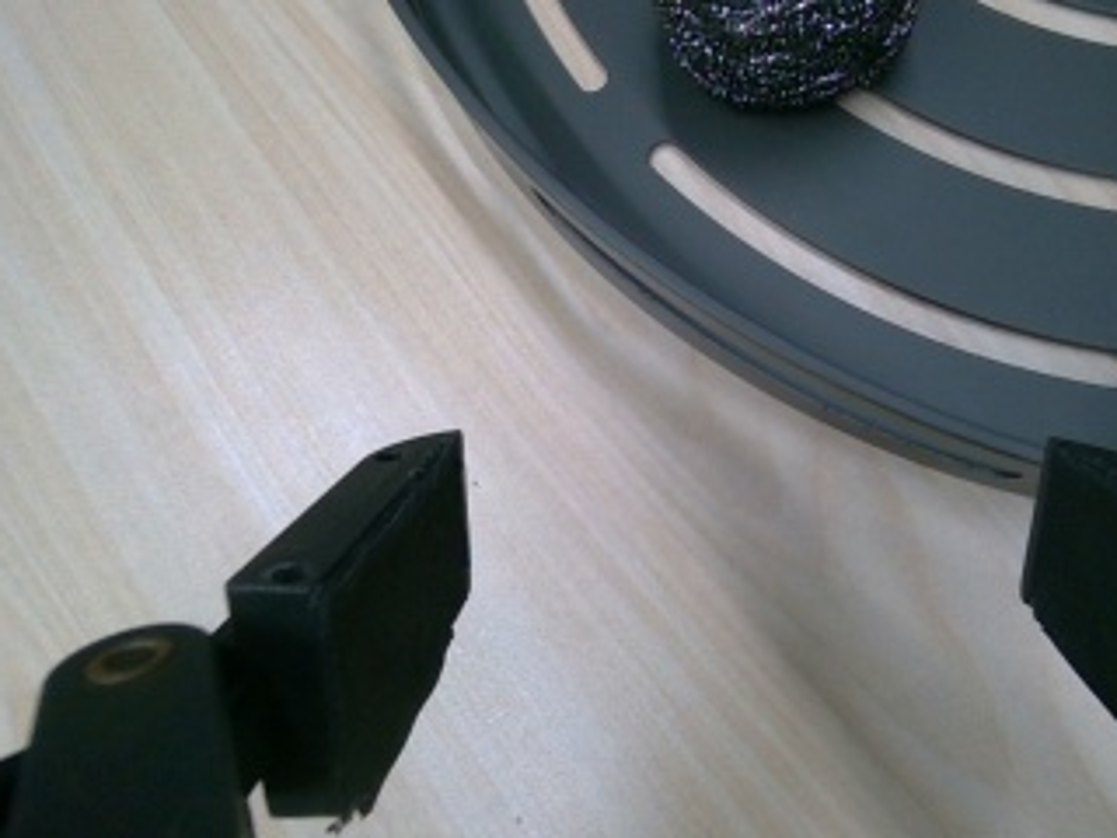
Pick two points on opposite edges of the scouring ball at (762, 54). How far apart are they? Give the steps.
True size ~ 4.8 cm
Edges: (675, 54), (895, 54)
Size in the image = 895 - 675 = 220 px
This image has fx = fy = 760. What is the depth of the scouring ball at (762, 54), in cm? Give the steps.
Depth = focal length * true size / size in the image = 760 * 4.8 / 220 = 16.6 cm
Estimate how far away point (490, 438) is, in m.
0.175
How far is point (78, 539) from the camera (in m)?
0.181
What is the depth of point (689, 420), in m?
0.172
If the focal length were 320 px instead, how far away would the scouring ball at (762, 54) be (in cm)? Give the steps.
Depth = focal length * true size / size in the image = 320 * 4.8 / 220 = 7.0 cm
